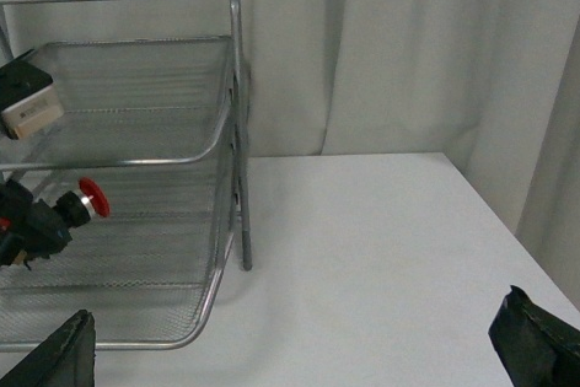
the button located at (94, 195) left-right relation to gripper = left
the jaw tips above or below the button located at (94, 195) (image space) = below
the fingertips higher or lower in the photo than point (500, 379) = higher
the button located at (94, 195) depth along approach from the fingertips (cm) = 26.4
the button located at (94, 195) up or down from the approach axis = down
